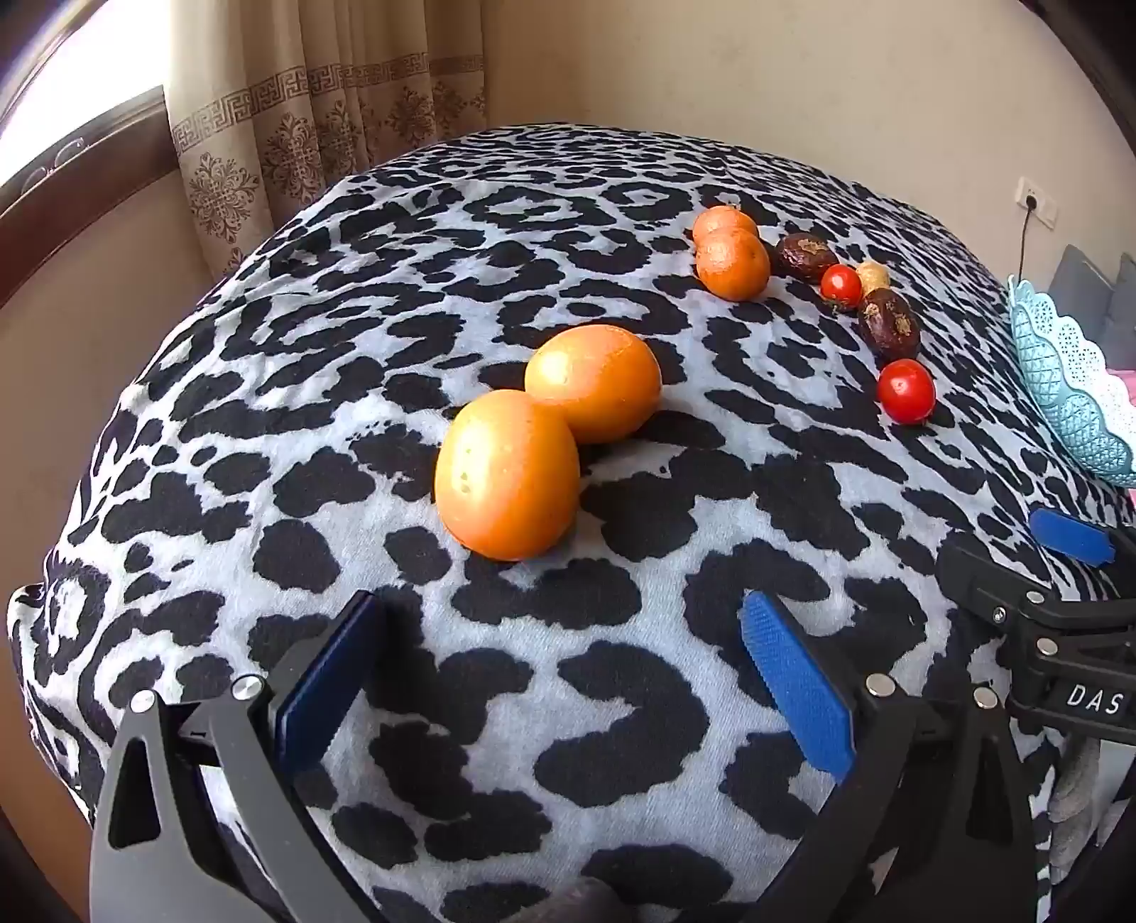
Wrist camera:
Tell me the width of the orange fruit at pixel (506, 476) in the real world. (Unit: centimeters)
3.6 cm.
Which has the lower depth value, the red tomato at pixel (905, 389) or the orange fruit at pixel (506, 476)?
The orange fruit.
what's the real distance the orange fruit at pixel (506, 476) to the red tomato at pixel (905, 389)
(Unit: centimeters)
17.0 cm.
